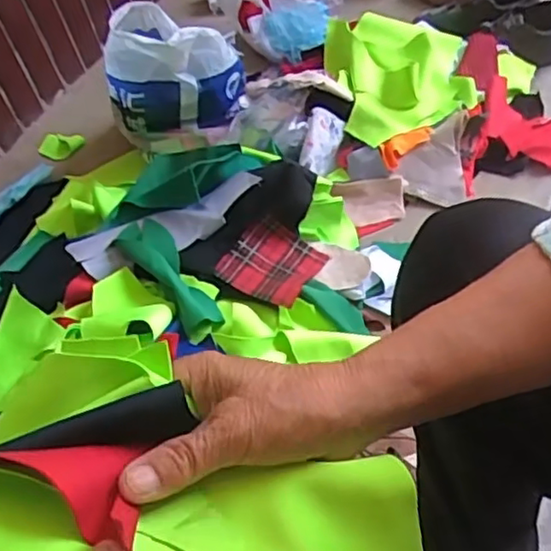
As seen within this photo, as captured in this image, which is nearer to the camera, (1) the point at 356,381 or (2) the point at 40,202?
(1) the point at 356,381

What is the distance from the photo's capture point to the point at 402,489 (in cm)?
31.8

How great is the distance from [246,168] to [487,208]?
574 millimetres

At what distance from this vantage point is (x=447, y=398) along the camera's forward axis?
0.33 m

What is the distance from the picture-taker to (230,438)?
0.29m

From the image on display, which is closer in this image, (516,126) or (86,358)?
(86,358)

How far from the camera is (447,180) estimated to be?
1070 millimetres

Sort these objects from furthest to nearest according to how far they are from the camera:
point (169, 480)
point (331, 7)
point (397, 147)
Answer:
1. point (331, 7)
2. point (397, 147)
3. point (169, 480)

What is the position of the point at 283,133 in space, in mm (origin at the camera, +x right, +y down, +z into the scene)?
(13, -231, 1075)

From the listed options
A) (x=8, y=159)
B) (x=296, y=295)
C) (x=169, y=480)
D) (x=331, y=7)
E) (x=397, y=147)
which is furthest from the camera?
(x=331, y=7)

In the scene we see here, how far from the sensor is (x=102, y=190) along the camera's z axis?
3.451ft

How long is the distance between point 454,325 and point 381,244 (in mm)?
691

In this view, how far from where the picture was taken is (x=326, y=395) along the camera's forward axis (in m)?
0.30

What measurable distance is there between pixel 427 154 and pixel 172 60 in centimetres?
43.2

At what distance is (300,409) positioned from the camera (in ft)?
0.98

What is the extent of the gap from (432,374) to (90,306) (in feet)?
2.11

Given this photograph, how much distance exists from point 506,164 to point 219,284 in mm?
528

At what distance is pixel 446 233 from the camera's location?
45.5cm

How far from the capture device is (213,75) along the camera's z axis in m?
1.10

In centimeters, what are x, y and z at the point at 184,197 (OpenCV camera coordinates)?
(-12.8, -11.0, 93.7)

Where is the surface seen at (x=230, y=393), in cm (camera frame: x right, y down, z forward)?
(-2.1, 5.5, 30.8)

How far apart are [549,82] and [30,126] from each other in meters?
1.01

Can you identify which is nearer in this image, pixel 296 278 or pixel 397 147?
pixel 296 278
